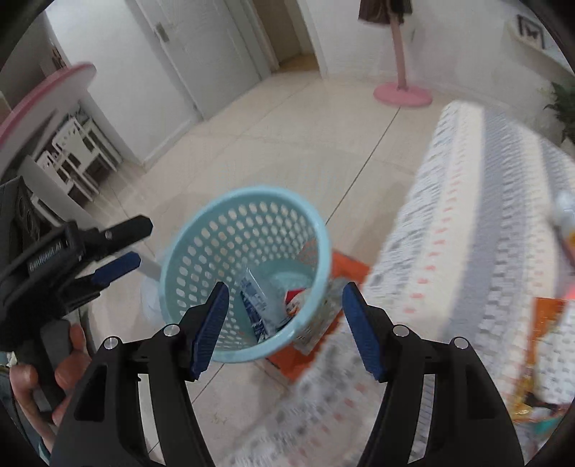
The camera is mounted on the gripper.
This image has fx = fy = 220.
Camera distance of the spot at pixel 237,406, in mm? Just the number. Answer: 450
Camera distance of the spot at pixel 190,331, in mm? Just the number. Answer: 74
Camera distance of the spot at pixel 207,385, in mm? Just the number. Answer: 502
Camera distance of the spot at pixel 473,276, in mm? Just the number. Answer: 130
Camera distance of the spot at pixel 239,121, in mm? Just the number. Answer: 1351
